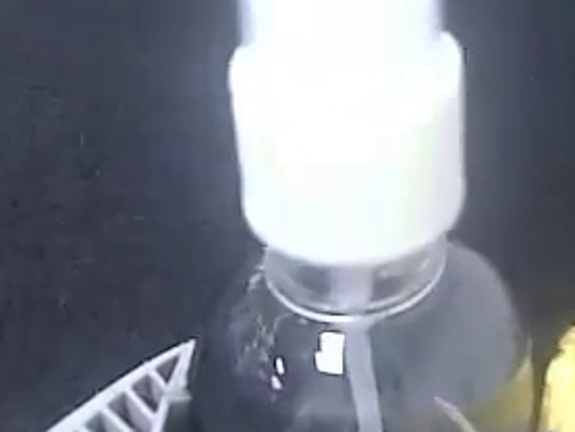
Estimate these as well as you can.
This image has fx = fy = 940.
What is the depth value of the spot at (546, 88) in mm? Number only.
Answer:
318
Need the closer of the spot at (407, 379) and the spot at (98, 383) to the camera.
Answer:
spot at (407, 379)
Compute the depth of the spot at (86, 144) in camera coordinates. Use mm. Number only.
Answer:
297
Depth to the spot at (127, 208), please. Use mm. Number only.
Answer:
276
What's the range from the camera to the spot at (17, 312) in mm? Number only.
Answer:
247
